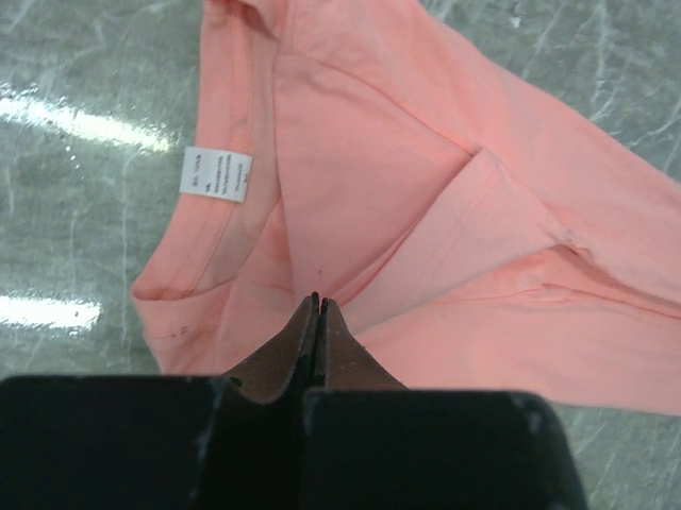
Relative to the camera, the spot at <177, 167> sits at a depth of 0.215 m.
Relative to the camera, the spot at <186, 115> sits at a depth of 0.213 m.
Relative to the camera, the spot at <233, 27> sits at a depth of 0.210 m.
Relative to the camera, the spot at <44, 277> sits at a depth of 0.198 m.
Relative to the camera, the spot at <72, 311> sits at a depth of 0.205 m.
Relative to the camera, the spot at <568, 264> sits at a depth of 0.327 m.
